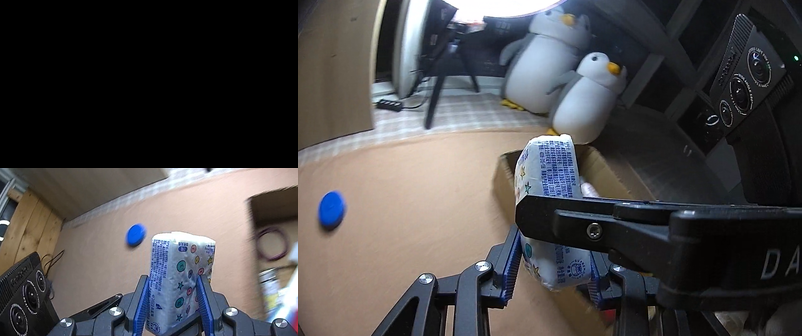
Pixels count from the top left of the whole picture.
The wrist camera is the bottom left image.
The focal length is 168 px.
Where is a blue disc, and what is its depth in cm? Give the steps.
Position in the image: (135, 235)
Edge pixels: (126, 244), (144, 226)
Apparent size = sqrt((144 - 126)**2 + (244 - 226)**2) = 25 px
Real size ~ 5.9 cm
Distance from the camera = focal length * real size / apparent size = 168 * 5.9 / 25 = 39.6 cm
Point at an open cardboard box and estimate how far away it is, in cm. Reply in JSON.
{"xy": [294, 191], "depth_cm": 18.0}
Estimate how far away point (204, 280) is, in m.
0.11
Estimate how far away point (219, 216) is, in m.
0.29
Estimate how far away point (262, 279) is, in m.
0.20
